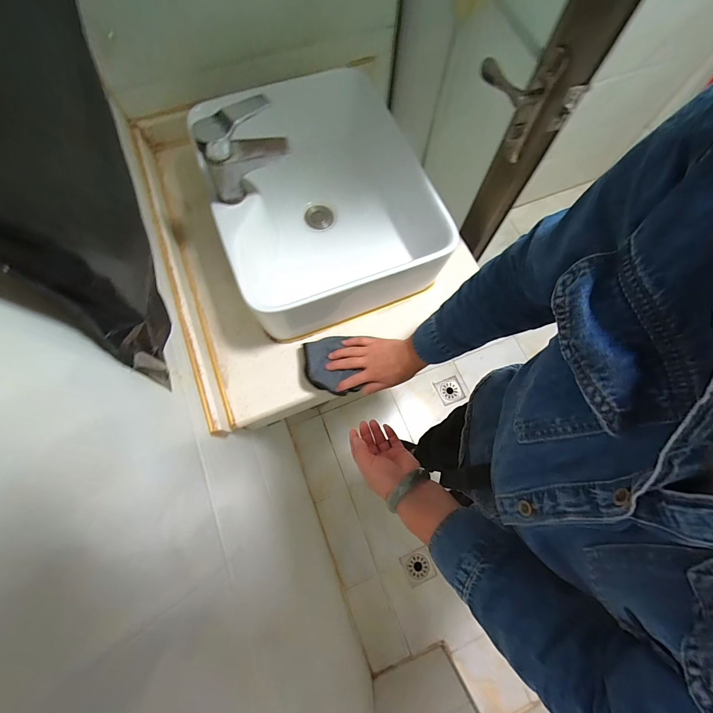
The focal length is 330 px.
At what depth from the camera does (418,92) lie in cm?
116.4

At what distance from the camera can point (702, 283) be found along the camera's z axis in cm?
17.3

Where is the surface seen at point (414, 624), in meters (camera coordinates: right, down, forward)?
(0.193, 0.900, 1.123)

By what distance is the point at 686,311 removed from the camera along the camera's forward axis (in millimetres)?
181

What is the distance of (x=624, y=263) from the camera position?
0.653 ft

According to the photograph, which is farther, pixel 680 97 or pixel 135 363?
pixel 680 97

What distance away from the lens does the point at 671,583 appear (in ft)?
0.623

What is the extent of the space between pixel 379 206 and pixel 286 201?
0.644 ft

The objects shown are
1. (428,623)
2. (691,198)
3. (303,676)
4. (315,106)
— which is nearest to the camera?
(691,198)

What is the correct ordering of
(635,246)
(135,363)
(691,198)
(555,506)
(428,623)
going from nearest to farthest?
1. (691,198)
2. (635,246)
3. (555,506)
4. (135,363)
5. (428,623)

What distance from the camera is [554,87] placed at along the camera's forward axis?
1.444 feet

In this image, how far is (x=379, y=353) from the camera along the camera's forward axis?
59.4 cm

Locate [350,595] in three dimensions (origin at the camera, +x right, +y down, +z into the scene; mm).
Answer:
(-21, 808, 1133)

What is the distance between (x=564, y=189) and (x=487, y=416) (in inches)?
68.11

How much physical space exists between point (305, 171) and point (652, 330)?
0.679m

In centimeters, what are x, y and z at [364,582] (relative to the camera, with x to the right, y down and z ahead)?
(2.8, 78.3, 116.0)

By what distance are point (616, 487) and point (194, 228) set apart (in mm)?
806

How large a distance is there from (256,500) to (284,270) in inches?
17.53

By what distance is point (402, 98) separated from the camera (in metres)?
1.223

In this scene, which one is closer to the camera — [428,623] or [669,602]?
[669,602]

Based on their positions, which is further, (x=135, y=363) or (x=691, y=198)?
(x=135, y=363)

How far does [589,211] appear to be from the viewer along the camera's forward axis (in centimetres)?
25.9

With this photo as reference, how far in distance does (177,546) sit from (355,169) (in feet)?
2.408
